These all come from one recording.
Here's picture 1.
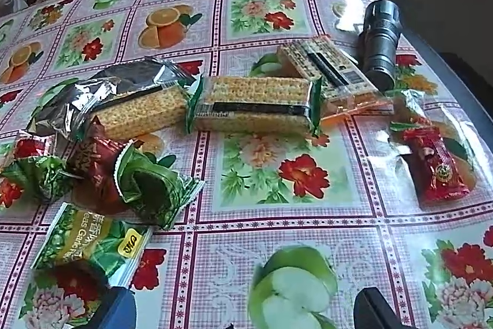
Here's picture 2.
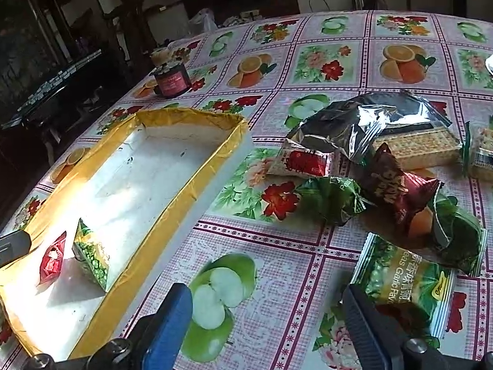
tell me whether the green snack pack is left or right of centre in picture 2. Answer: right
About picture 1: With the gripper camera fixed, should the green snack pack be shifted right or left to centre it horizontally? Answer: right
